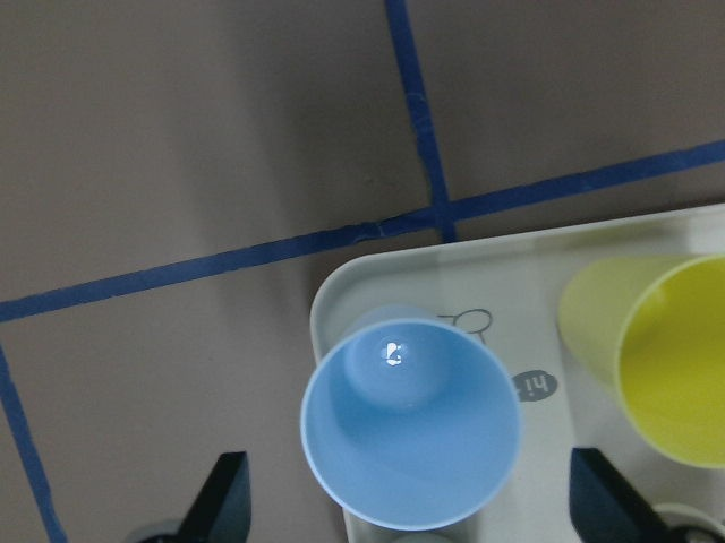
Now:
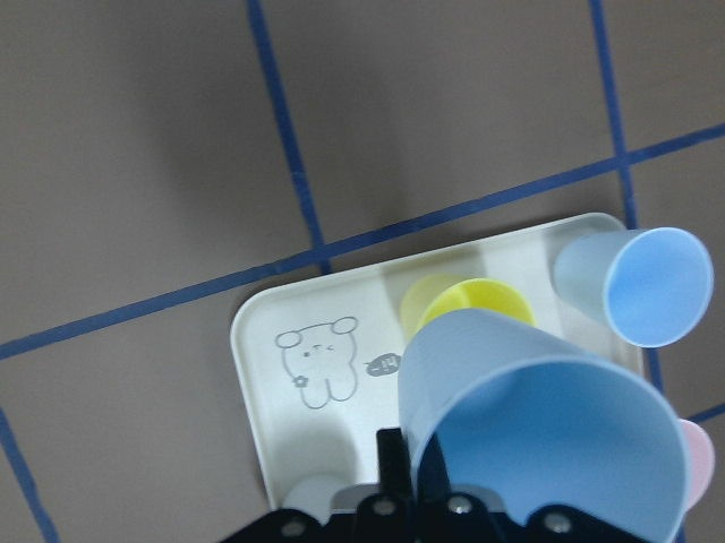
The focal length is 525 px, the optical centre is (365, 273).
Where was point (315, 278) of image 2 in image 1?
[434, 248]
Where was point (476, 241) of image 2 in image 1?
[681, 211]
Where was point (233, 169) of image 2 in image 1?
[332, 84]
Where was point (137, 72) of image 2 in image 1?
out of view
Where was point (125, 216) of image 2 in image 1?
[184, 142]
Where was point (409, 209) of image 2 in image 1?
[581, 157]
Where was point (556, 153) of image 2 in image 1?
out of view
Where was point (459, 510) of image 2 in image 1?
on the gripper
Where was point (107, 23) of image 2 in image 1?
out of view
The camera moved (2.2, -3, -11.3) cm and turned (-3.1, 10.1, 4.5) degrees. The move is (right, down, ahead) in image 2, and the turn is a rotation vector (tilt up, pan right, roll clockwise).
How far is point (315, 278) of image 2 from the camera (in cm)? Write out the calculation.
Same point in image 1: (434, 248)
Lens distortion: small
With the camera's turn undone = (434, 248) rotated by (3.1, -10.1, -4.5) degrees = (338, 218)
Shift in y = 218 − 278 = -60 px
Pixels from centre = 218 − 273 = -55 px
Depth = (focal length × move down − pixels from centre × move ahead) / shift = (525 × (-3) − (-55) × (-11.3)) / (-60) = (-1575 − 621.5) / (-60) = -2196.5 / (-60) = 36.6 cm
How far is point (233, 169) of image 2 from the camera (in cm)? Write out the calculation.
Same point in image 1: (332, 84)
Lens distortion: small
With the camera's turn undone = (332, 84) rotated by (3.1, -10.1, -4.5) degrees = (218, 52)
Shift in y = 52 − 169 = -117 px
Pixels from centre = 52 − 273 = -221 px
Depth = (focal length × move down − pixels from centre × move ahead) / shift = (525 × (-3) − (-221) × (-11.3)) / (-117) = (-1575 − 2497.3) / (-117) = -4072.3 / (-117) = 34.8 cm
